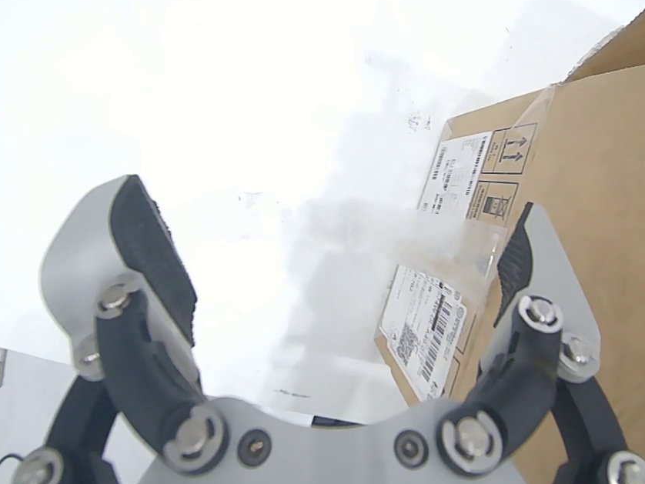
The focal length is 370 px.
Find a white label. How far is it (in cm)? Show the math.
Position in the image: (422, 316)
Edges: (405, 375), (435, 279)
Apparent size = √((435 − 405)² + (375 − 279)²) = 101 px
True size ≈ 7.7 cm
Depth = focal length × true size / apparent size = 370 × 7.7 / 101 = 28.2 cm
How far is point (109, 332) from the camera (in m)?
0.078
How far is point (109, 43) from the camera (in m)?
0.320
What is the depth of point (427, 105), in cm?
36.4
